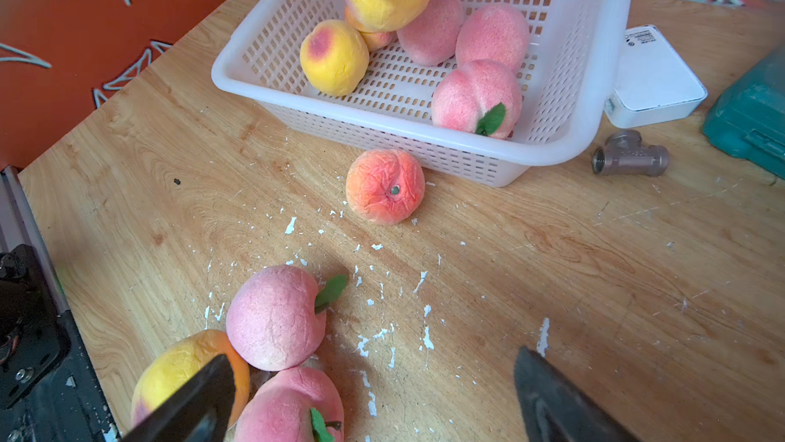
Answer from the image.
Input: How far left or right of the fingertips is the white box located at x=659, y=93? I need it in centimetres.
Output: right 26.6
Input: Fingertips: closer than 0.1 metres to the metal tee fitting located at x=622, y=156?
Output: No.
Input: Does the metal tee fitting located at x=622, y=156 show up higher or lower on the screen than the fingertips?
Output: Higher.
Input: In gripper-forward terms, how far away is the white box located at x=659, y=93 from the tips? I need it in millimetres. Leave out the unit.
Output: 227
